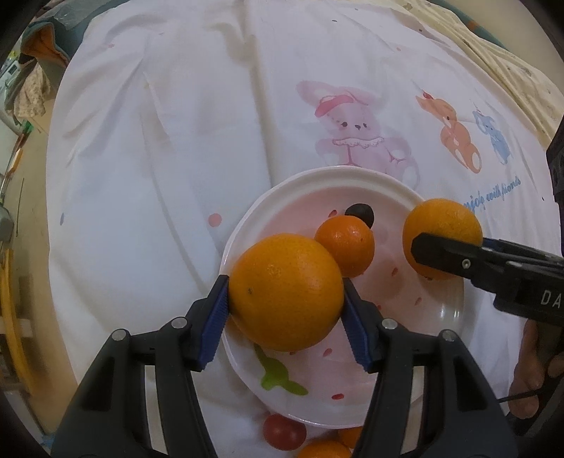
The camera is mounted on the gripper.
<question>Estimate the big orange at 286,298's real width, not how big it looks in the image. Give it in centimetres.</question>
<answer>5.6 centimetres, roughly.</answer>
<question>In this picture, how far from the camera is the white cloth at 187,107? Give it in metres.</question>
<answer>Maybe 0.173 metres.</answer>
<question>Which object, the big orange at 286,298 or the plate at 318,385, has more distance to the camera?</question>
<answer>It would be the plate.</answer>
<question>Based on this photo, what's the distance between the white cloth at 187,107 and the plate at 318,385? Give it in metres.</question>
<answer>0.261 metres</answer>
